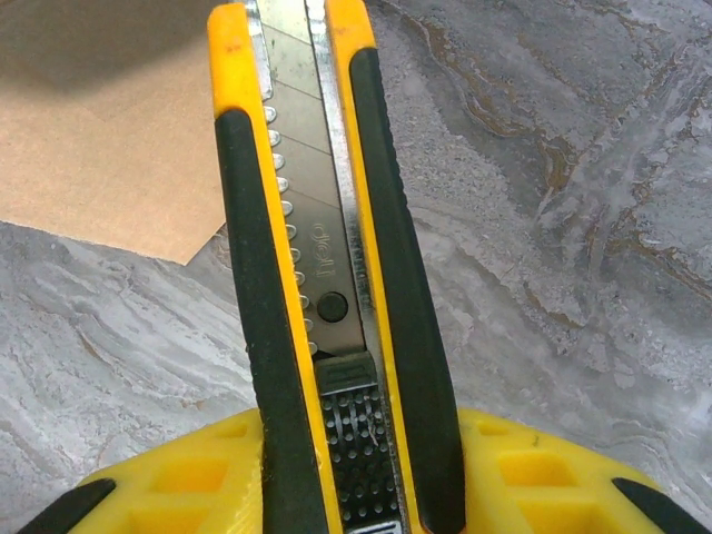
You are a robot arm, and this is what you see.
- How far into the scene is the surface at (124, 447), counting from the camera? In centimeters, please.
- 22.1 cm.
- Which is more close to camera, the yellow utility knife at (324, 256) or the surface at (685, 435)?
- The yellow utility knife at (324, 256).
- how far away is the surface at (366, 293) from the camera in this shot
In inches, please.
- 3.1 in.
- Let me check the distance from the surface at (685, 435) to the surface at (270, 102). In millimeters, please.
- 273 mm.
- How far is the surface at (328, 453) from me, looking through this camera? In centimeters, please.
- 7.4 cm.
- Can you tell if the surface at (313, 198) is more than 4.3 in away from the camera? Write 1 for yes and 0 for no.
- 0
